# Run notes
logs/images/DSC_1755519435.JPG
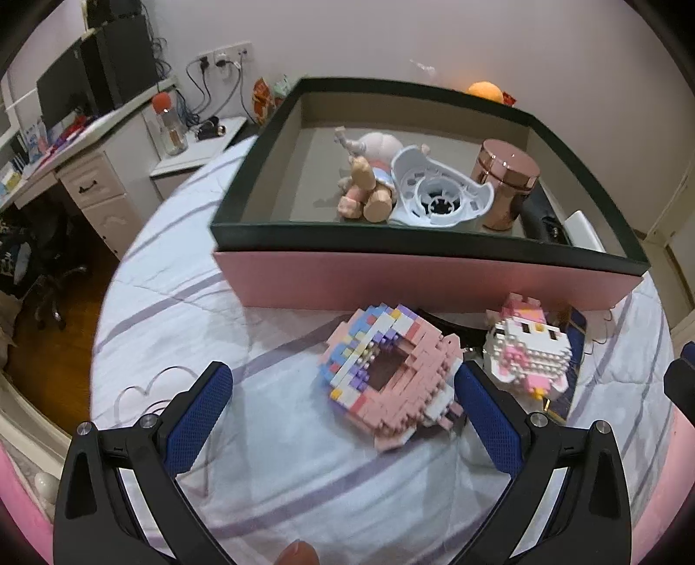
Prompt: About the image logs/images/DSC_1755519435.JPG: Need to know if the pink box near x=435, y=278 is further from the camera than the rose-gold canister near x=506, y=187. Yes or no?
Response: no

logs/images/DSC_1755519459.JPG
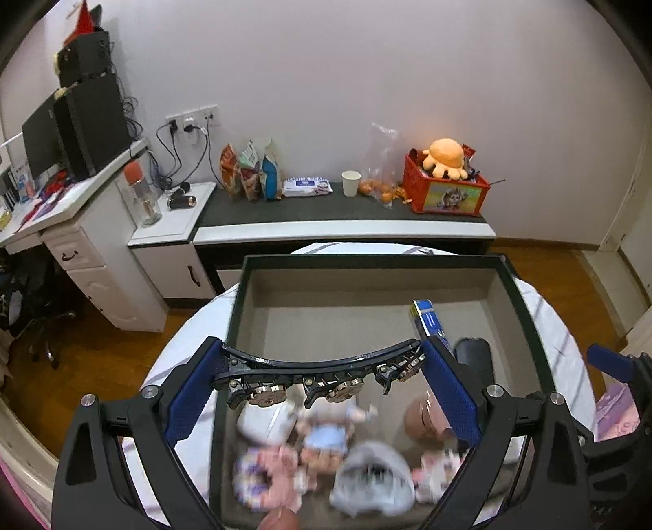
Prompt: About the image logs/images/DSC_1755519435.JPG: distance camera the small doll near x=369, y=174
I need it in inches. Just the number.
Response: 4.9

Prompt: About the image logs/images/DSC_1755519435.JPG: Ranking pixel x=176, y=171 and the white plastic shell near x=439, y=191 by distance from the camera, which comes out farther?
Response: pixel x=176, y=171

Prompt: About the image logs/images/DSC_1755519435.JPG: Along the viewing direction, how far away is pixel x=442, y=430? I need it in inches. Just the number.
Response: 3.8

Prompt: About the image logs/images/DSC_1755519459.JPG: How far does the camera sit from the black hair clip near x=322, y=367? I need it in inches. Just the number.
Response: 3.7

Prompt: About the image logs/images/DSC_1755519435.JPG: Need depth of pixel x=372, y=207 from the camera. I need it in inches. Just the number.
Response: 5.5

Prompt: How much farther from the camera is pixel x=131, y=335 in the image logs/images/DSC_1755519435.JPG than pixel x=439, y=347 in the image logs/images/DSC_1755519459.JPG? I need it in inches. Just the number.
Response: 1.0

